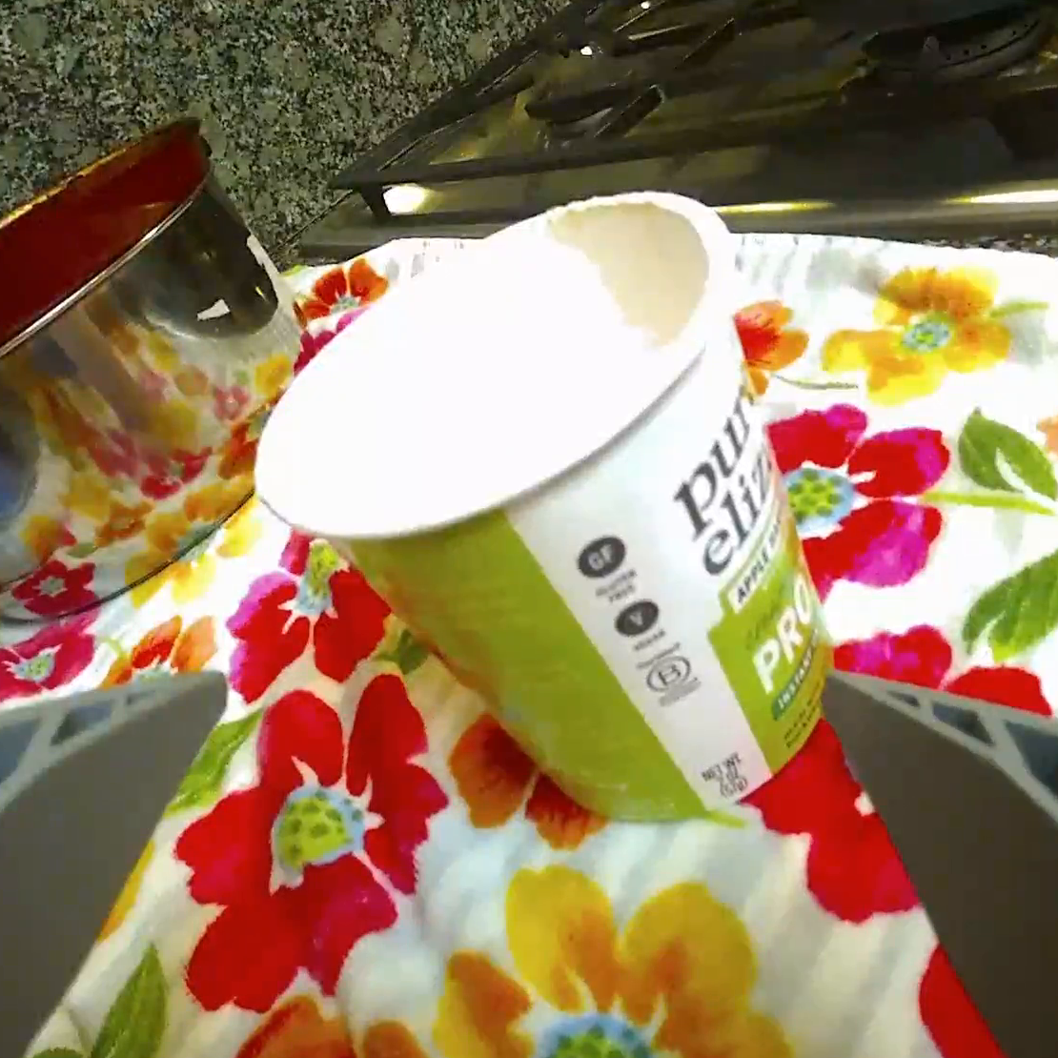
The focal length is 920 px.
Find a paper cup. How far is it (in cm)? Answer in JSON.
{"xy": [475, 421], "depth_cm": 18.0}
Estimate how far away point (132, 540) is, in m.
0.331
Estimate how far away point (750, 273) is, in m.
0.313
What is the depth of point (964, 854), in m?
0.081
